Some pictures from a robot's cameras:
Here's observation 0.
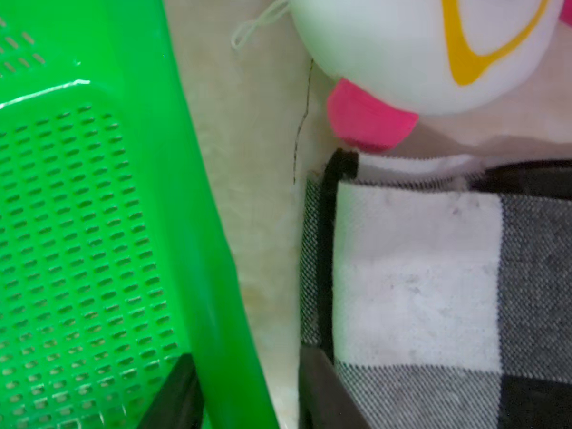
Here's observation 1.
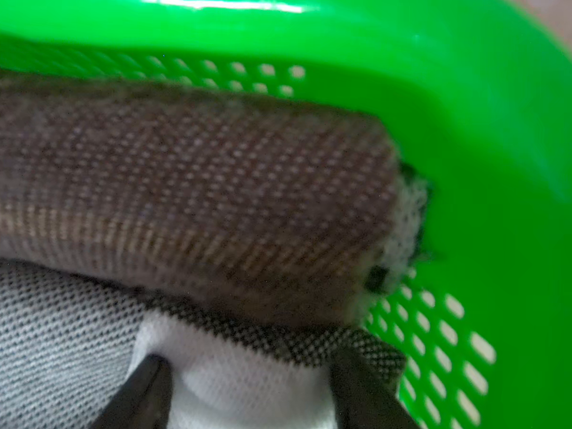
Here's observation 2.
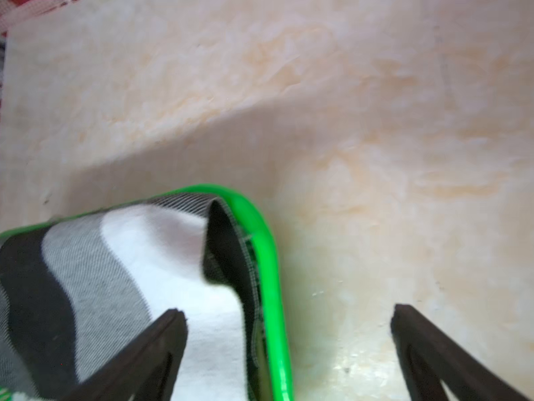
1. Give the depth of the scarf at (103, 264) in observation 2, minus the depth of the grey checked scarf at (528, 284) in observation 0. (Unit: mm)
31 mm
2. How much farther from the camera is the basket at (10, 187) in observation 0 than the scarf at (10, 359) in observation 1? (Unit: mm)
79 mm
